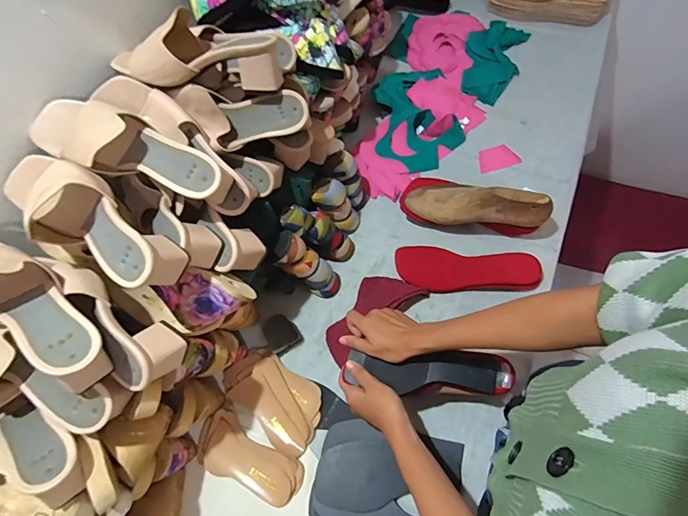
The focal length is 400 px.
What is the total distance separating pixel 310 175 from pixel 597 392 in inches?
22.09

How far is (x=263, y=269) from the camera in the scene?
2.080ft

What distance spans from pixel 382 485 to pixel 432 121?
0.659 m

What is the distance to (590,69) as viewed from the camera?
830mm

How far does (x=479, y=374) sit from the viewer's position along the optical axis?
1.756 ft

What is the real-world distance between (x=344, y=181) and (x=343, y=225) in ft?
0.269

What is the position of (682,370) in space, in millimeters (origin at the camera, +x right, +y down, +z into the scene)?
(188, 63, 206)

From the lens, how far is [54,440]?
0.456 m

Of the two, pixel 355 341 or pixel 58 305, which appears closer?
pixel 58 305

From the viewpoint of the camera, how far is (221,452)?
631 millimetres

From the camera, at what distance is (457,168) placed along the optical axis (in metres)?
0.781

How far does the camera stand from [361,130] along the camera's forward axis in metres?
0.866

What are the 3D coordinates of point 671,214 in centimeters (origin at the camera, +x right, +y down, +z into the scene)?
(124.5, -16.8, 141.0)

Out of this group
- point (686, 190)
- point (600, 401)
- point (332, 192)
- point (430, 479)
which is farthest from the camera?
point (686, 190)

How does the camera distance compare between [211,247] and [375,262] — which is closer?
[211,247]

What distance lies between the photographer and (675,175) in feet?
4.280

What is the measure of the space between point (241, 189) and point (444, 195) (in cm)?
33.8

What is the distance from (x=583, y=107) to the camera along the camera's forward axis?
80.1 centimetres

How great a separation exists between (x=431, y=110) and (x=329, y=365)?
1.820 ft

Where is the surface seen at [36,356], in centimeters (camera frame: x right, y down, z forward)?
(-29.3, 9.5, 40.3)

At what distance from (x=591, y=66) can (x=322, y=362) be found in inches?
33.52

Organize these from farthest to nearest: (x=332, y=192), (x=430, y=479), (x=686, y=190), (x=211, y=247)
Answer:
(x=686, y=190), (x=332, y=192), (x=211, y=247), (x=430, y=479)

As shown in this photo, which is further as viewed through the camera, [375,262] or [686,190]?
[686,190]
